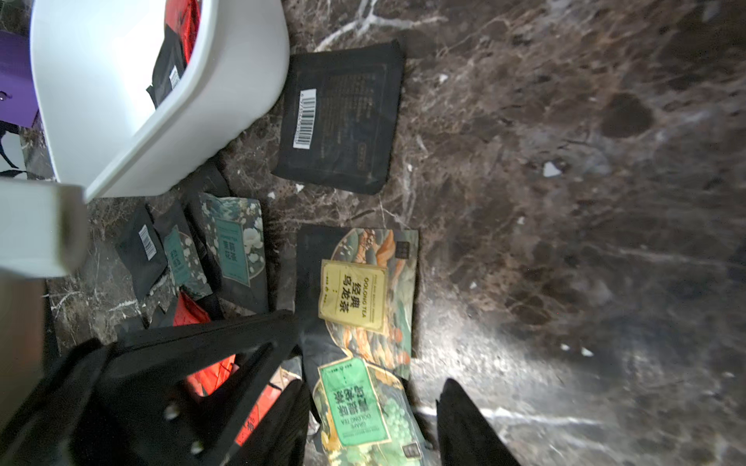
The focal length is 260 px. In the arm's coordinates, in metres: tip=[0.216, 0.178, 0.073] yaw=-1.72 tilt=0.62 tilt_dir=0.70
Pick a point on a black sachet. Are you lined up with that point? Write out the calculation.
Black sachet: pixel (339, 117)
Where the gripper would land if it went straight down: (423, 323)
Error right in the picture ≈ -0.054 m
Error up in the picture ≈ 0.115 m
Picture right, in the arm's axes = (cos(yaw), sin(yaw)) = (cos(-1.72), sin(-1.72)) = (-0.149, -0.989)
Picture up, in the arm's axes = (-sin(yaw), cos(yaw)) = (0.989, -0.149)
Move = error right · picture right + error up · picture up = -0.054 · (-0.149, -0.989) + 0.115 · (0.989, -0.149) = (0.122, 0.036) m
Target = tip + move = (0.216, 0.178) + (0.122, 0.036) = (0.338, 0.214) m
Length of the move = √(0.122² + 0.036²) = 0.127 m
Lined up (within 0.02 m)? 0.127 ≥ 0.02, so no
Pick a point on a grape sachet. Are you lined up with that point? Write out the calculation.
Grape sachet: pixel (359, 403)
Where the gripper would land if it went straight down: (423, 323)
Error right in the picture ≈ -0.040 m
Error up in the picture ≈ -0.056 m
Picture right, in the arm's axes = (cos(yaw), sin(yaw)) = (cos(-1.72), sin(-1.72)) = (-0.149, -0.989)
Picture up, in the arm's axes = (-sin(yaw), cos(yaw)) = (0.989, -0.149)
Move = error right · picture right + error up · picture up = -0.040 · (-0.149, -0.989) + (-0.056) · (0.989, -0.149) = (-0.049, 0.048) m
Target = tip + move = (0.216, 0.178) + (-0.049, 0.048) = (0.167, 0.226) m
Length of the move = √((-0.049)² + 0.048²) = 0.069 m
Lined up (within 0.02 m)? 0.069 ≥ 0.02, so no
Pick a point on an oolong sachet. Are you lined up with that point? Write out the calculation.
Oolong sachet: pixel (355, 290)
Where the gripper would land if it went straight down: (423, 323)
Error right in the picture ≈ -0.045 m
Error up in the picture ≈ 0.013 m
Picture right, in the arm's axes = (cos(yaw), sin(yaw)) = (cos(-1.72), sin(-1.72)) = (-0.149, -0.989)
Picture up, in the arm's axes = (-sin(yaw), cos(yaw)) = (0.989, -0.149)
Move = error right · picture right + error up · picture up = -0.045 · (-0.149, -0.989) + 0.013 · (0.989, -0.149) = (0.020, 0.043) m
Target = tip + move = (0.216, 0.178) + (0.020, 0.043) = (0.236, 0.221) m
Length of the move = √(0.020² + 0.043²) = 0.047 m
Lined up (within 0.02 m)? 0.047 ≥ 0.02, so no
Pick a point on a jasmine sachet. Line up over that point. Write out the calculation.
Jasmine sachet: pixel (234, 250)
Where the gripper would land if it went straight down: (423, 323)
Error right in the picture ≈ -0.149 m
Error up in the picture ≈ 0.032 m
Picture right, in the arm's axes = (cos(yaw), sin(yaw)) = (cos(-1.72), sin(-1.72)) = (-0.149, -0.989)
Picture up, in the arm's axes = (-sin(yaw), cos(yaw)) = (0.989, -0.149)
Move = error right · picture right + error up · picture up = -0.149 · (-0.149, -0.989) + 0.032 · (0.989, -0.149) = (0.054, 0.143) m
Target = tip + move = (0.216, 0.178) + (0.054, 0.143) = (0.270, 0.321) m
Length of the move = √(0.054² + 0.143²) = 0.153 m
Lined up already (within 0.02 m)? 0.153 ≥ 0.02, so no
